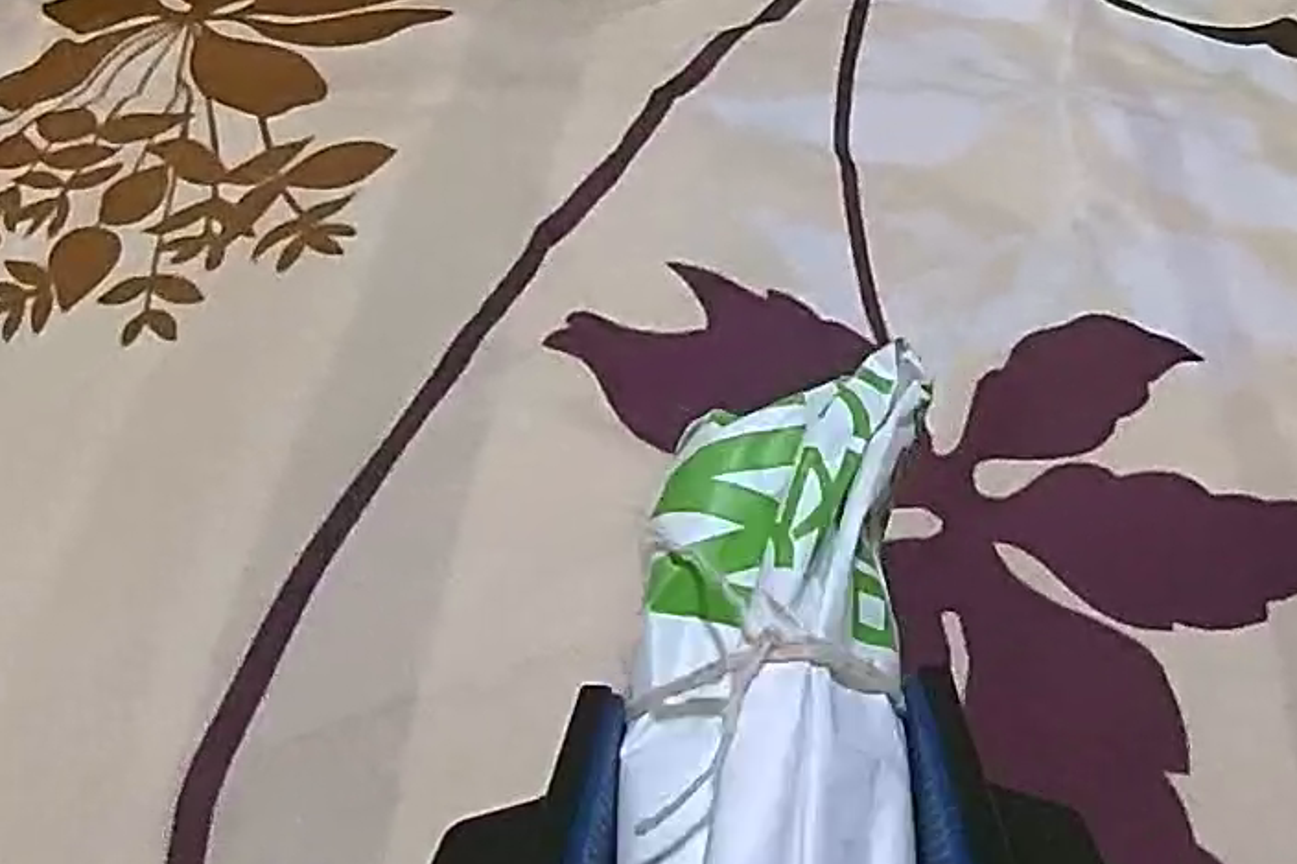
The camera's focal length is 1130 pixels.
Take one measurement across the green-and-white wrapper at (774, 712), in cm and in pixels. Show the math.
True span ≈ 2.5 cm
Edges: (634, 711), (895, 714)
Span in pixels = sqrt((895 - 634)^2 + (714 - 711)^2) = 261 px
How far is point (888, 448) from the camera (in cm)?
12.4
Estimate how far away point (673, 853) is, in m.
0.097
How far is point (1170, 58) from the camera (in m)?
0.288
